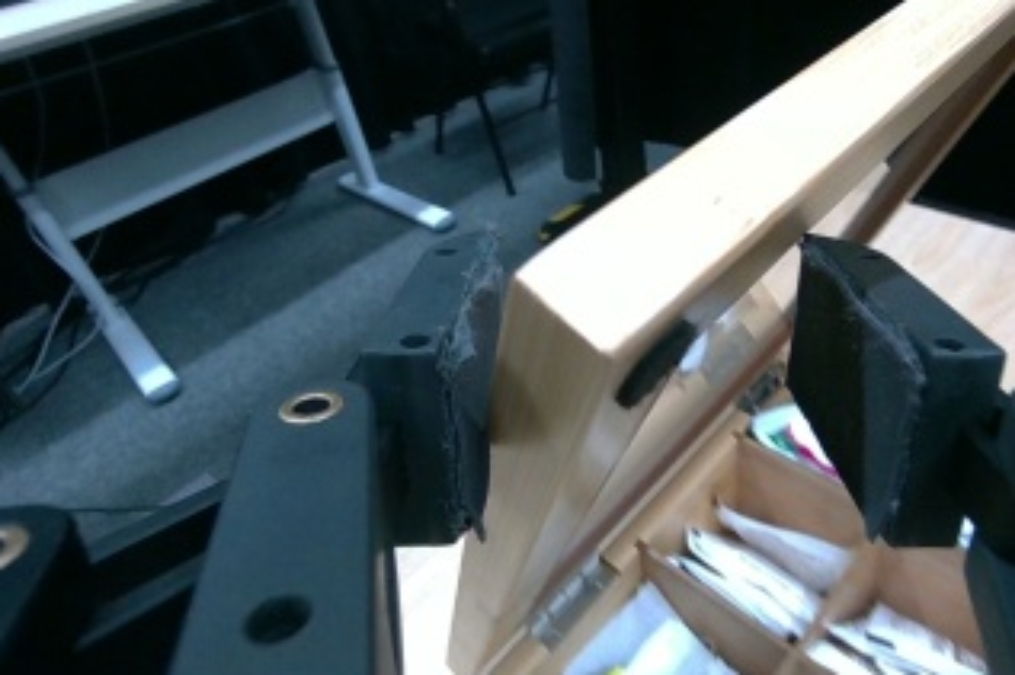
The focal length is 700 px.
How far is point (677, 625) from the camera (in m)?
0.270
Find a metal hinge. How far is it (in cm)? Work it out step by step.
Location: (558, 619)
Edge pixels: (539, 637), (601, 565)
Size in pixels = √((601 - 539)² + (637 - 565)²) = 95 px
Real size ≈ 3.5 cm
Distance = focal length · real size / size in pixels = 700 · 3.5 / 95 = 25.8 cm
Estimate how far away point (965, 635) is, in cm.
26.8
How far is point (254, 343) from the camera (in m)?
1.619
